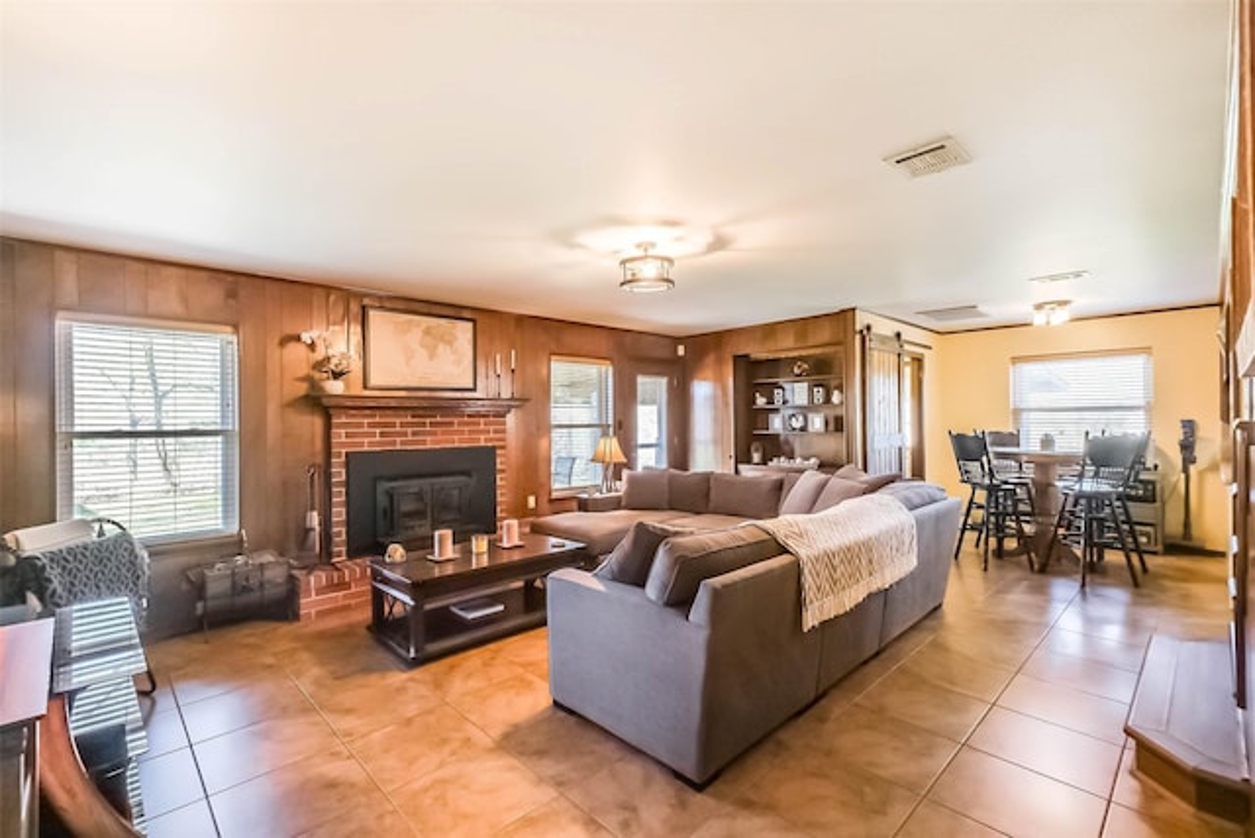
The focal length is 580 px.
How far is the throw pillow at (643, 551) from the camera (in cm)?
231.6
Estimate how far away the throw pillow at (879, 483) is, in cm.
393.8
